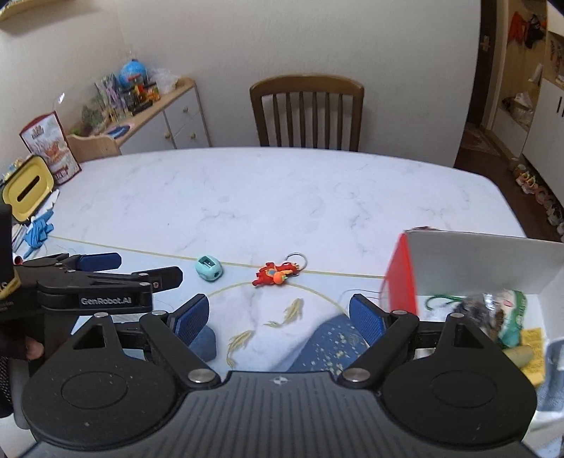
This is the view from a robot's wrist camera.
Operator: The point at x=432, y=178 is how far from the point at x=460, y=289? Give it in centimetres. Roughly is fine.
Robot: roughly 26 cm
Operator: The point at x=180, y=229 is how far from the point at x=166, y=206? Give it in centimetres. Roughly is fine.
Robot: roughly 8 cm
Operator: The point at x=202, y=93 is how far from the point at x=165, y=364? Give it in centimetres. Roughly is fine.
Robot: roughly 130 cm
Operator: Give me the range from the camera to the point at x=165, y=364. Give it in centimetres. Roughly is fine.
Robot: roughly 6 cm
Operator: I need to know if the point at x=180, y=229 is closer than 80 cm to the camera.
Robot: yes
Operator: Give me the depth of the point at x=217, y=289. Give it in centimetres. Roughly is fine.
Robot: roughly 33 cm
